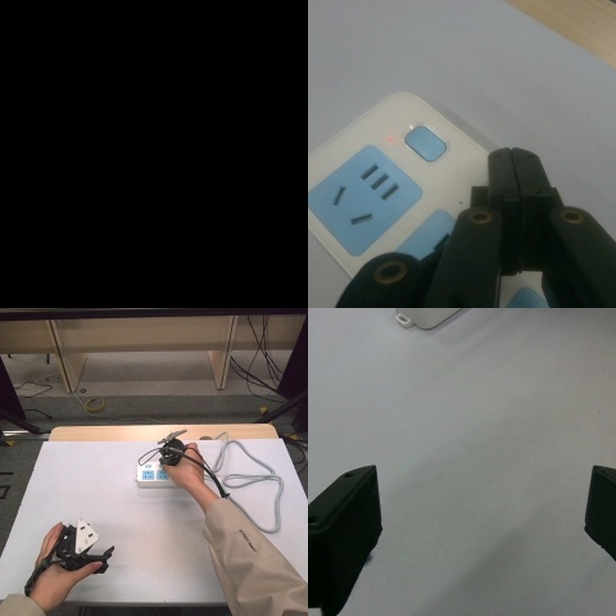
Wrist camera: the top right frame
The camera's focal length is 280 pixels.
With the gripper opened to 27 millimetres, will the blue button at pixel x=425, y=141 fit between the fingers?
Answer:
Yes
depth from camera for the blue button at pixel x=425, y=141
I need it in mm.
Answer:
123
